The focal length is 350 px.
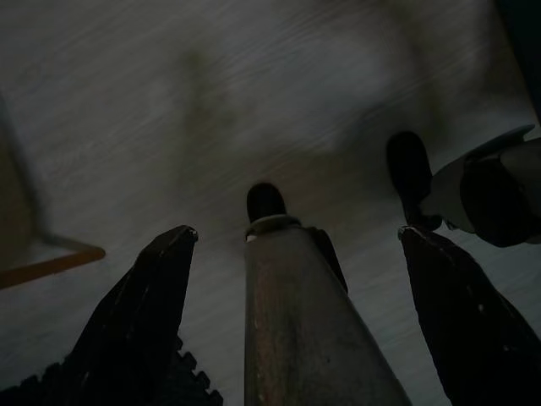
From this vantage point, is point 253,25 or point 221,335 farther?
point 221,335

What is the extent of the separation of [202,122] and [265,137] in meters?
0.12

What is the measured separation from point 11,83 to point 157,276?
2.418ft

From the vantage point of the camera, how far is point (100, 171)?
62.9cm

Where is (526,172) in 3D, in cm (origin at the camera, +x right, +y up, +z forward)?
(21.8, 2.2, 29.6)

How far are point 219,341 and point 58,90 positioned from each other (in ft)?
1.82

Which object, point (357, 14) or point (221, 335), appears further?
point (221, 335)

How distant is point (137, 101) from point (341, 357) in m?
0.60

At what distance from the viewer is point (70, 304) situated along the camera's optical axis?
0.66 metres

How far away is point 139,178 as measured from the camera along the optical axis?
0.63 m

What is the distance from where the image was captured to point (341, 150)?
622 millimetres

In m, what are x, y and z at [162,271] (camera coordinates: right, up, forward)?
(-0.027, -0.017, 0.082)

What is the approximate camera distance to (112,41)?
60.5 centimetres

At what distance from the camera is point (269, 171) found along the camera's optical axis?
2.055 ft

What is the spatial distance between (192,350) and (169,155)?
1.272ft

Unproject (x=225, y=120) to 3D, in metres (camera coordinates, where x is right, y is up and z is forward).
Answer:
(-0.089, 0.141, 0.616)

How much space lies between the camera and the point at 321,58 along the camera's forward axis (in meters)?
0.60

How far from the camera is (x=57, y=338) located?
675mm

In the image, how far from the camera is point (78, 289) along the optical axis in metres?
0.66

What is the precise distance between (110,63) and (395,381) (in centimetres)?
66.4
